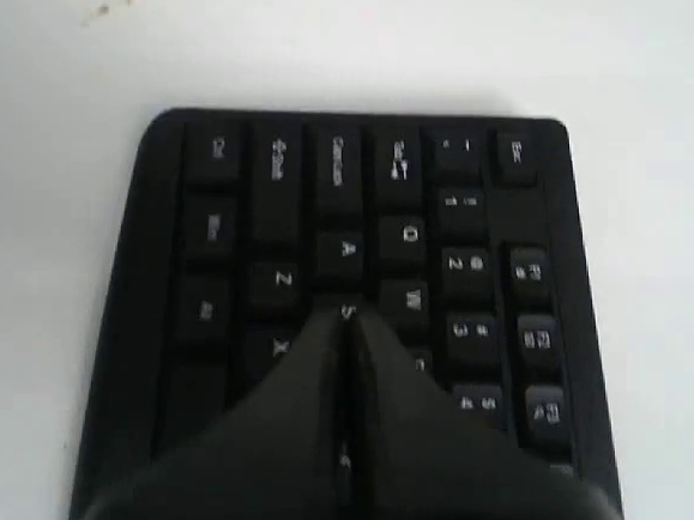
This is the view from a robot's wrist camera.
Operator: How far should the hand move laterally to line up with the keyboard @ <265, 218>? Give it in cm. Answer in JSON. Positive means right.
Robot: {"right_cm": -2.3}
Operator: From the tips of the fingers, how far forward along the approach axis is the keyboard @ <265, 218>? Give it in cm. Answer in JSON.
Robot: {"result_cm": 6.4}
